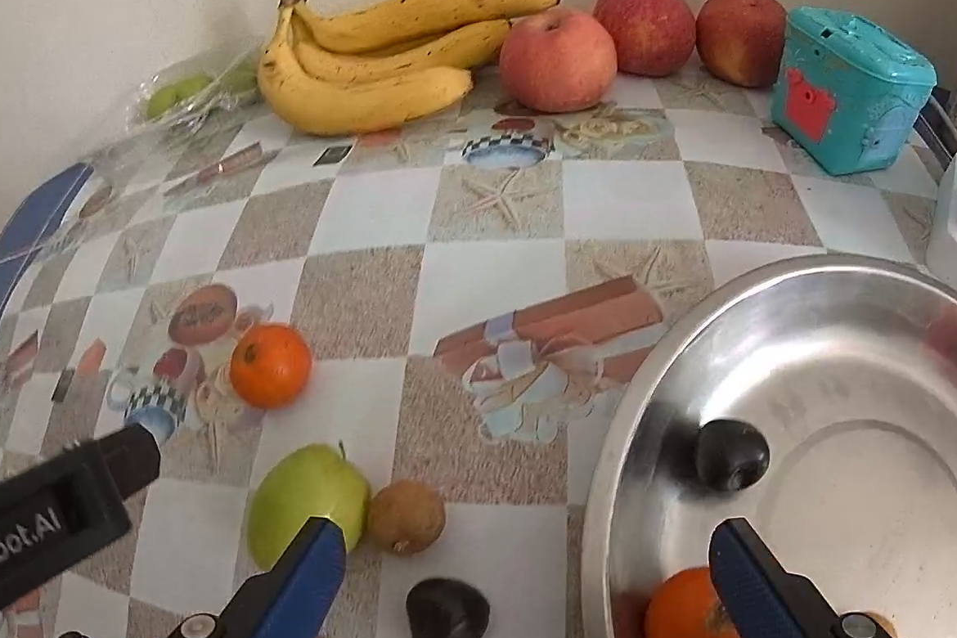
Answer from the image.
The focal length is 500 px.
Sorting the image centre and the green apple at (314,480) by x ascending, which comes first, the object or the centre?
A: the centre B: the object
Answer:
B
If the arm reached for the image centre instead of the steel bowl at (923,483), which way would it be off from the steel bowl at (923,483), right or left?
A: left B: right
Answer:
A
